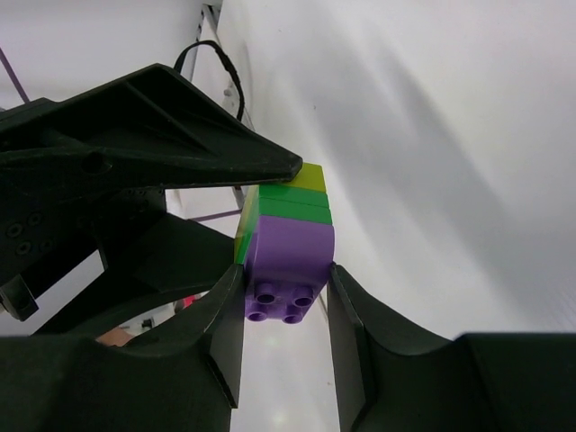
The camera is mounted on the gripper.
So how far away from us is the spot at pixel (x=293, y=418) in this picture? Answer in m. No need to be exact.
0.50 meters
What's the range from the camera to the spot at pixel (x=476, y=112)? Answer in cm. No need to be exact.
23 centimeters
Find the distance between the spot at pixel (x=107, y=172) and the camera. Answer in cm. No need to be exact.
12 centimeters
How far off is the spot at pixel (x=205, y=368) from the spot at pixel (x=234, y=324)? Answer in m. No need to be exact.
0.03 meters
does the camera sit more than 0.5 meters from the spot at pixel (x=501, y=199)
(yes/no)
No
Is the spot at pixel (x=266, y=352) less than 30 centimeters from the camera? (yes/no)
No
